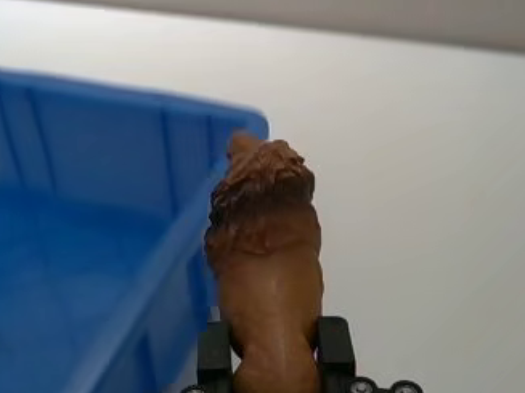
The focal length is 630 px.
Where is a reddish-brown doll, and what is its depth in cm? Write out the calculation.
Position in the image: (265, 252)
Edges: (219, 304), (321, 298)
Size in the image = sqrt((321 - 219)**2 + (304 - 298)**2) = 102 px
Physical size ~ 2.8 cm
Distance = focal length * physical size / size in the image = 630 * 2.8 / 102 = 17.3 cm
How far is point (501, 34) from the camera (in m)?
0.501
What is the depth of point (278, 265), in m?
0.173
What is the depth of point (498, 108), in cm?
42.7
